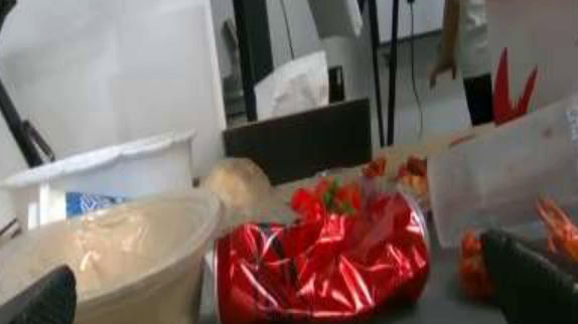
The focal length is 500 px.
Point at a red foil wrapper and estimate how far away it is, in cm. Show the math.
Location: (292, 280)
Endpoints: (216, 296), (428, 249)
Size in the image = √((428 - 216)² + (296 - 249)²) = 217 px
True size ≈ 12.8 cm
Distance = focal length · true size / size in the image = 500 · 12.8 / 217 = 29.5 cm
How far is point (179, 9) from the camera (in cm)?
77.8
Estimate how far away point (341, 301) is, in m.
0.289
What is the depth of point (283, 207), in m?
0.532
